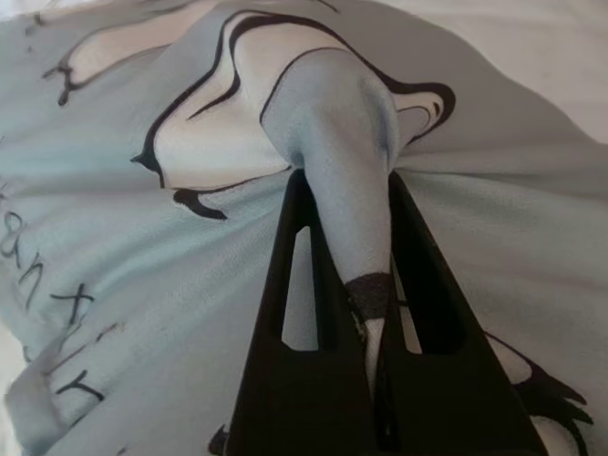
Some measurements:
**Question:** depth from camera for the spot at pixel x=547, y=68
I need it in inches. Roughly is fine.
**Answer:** 25

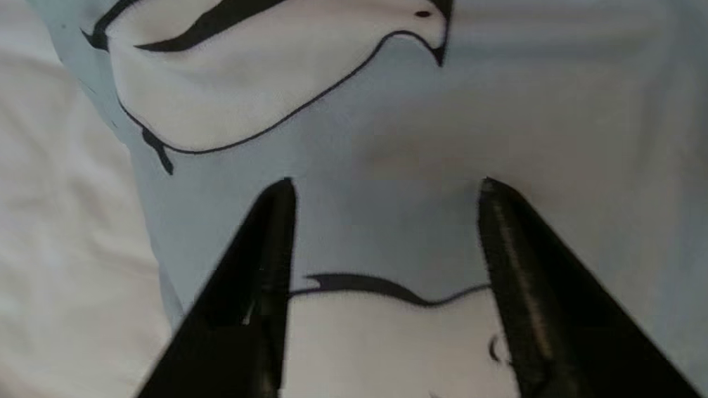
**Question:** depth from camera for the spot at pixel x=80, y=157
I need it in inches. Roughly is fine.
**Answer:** 11

